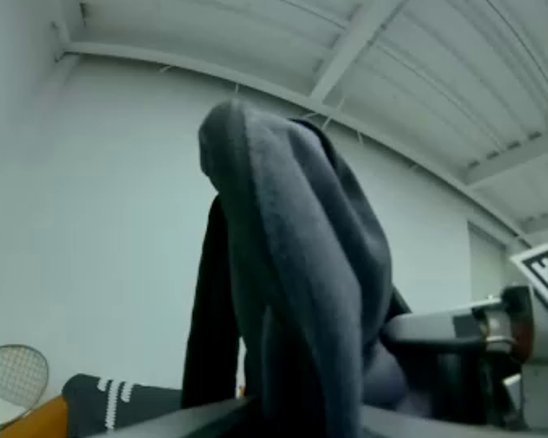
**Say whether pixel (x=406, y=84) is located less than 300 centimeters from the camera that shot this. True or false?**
true

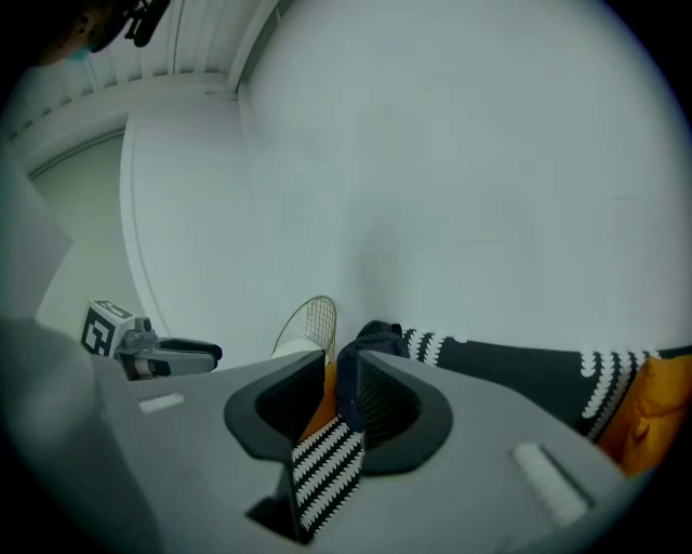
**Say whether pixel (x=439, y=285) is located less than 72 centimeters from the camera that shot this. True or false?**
true

